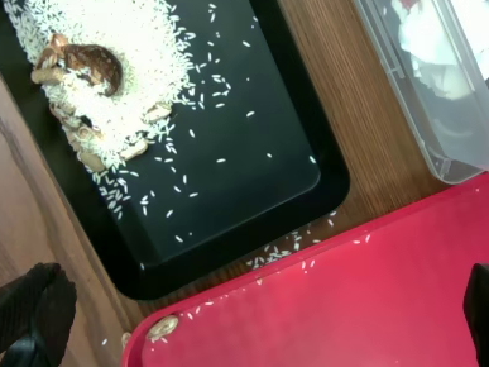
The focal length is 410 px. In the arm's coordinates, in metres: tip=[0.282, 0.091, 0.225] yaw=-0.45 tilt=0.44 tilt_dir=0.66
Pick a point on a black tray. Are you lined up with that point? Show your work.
Black tray: pixel (264, 195)
Spot straight below the gripper: (208, 162)
Offset right in the image ≈ 0.046 m
Offset up in the image ≈ -0.028 m
Image right, in the arm's axes = (cos(yaw), sin(yaw)) = (cos(-0.45), sin(-0.45)) = (0.900, -0.435)
Image up, in the arm's axes = (-sin(yaw), cos(yaw)) = (0.435, 0.900)
Move = offset right × image right + offset up × image up = 0.046 × (0.900, -0.435) + (-0.028) × (0.435, 0.900) = (0.029, -0.045) m
Goal = tip + move = (0.282, 0.091) + (0.029, -0.045) = (0.311, 0.046) m
Distance to move = √(0.029² + (-0.045)²) = 0.054 m
Lined up (within 0.02 m)? 0.054 ≥ 0.02, so no
